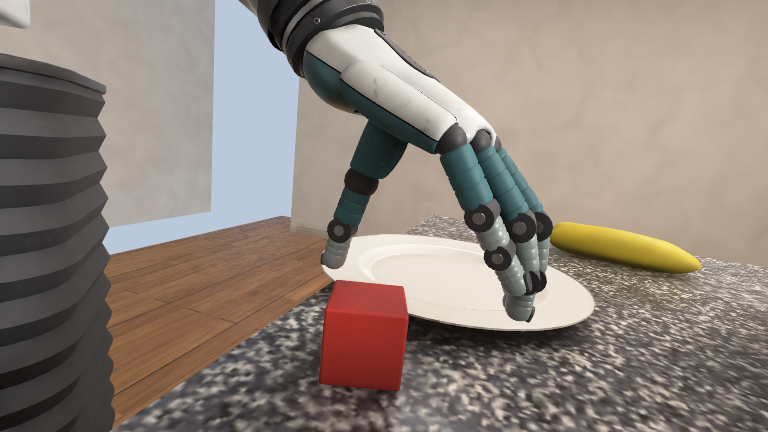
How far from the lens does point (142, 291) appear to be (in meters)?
2.370

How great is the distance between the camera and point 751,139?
2863mm

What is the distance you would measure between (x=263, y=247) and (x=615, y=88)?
353.7 cm

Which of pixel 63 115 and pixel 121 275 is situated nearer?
pixel 63 115

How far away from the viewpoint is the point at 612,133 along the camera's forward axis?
3.161m

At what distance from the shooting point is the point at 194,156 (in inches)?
180.11

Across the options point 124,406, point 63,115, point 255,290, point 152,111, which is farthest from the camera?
point 152,111

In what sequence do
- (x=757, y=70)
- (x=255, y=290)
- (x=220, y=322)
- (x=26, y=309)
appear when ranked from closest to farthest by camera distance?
(x=26, y=309) → (x=220, y=322) → (x=255, y=290) → (x=757, y=70)

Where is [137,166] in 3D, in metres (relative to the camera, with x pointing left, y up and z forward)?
(2.662, 0.535, 3.890)

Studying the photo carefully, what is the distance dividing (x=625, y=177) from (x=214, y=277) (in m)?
3.534

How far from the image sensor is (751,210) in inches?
115.10

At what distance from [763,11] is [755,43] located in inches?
9.01

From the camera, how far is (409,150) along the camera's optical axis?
376.4 centimetres

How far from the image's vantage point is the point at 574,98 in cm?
321.8

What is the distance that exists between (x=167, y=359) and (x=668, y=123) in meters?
3.936

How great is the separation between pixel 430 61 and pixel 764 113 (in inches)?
107.33

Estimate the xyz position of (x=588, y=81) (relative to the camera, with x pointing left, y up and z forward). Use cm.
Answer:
(-179.8, 118.2, 316.6)

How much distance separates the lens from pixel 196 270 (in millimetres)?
2824

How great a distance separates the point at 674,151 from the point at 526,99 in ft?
4.215

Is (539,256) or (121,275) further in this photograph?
(121,275)

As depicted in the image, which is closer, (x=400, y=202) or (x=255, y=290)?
(x=255, y=290)

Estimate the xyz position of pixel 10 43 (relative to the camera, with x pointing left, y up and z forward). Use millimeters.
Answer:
(2885, 1332, 2781)

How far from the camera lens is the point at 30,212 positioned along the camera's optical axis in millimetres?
394
